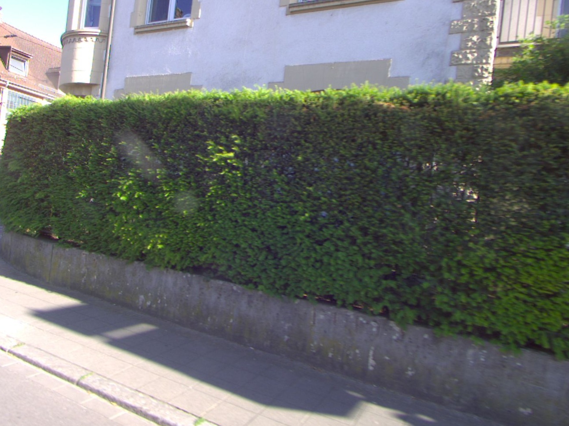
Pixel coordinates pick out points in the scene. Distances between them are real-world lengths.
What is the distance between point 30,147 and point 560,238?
6.47m

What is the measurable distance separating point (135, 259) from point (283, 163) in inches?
86.3

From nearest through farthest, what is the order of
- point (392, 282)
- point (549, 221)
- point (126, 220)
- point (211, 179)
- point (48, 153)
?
1. point (549, 221)
2. point (392, 282)
3. point (211, 179)
4. point (126, 220)
5. point (48, 153)

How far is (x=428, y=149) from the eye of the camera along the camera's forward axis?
12.3 ft

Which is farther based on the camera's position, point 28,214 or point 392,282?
point 28,214

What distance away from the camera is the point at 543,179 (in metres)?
3.63

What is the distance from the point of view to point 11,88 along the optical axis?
26.8 meters

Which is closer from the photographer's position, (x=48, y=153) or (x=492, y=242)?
(x=492, y=242)

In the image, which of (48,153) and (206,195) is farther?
(48,153)

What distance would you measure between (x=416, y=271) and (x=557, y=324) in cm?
100

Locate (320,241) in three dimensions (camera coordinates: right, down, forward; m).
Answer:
(0.32, 0.25, 4.05)

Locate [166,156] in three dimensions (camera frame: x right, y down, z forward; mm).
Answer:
(-1354, -627, 4773)

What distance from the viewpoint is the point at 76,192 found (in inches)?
212

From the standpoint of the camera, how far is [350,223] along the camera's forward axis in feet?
13.1

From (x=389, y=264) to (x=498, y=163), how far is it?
114 cm

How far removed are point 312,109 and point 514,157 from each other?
5.87 feet

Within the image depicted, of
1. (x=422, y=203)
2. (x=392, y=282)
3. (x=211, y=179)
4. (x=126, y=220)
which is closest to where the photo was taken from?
(x=422, y=203)

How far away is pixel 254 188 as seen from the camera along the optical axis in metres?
4.31

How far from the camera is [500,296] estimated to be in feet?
11.8

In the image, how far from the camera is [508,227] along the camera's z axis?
3.48 metres

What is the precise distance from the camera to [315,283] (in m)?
4.06

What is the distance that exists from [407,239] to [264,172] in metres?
1.46

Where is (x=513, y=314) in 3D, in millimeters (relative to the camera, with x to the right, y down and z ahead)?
(1716, 737, 3471)
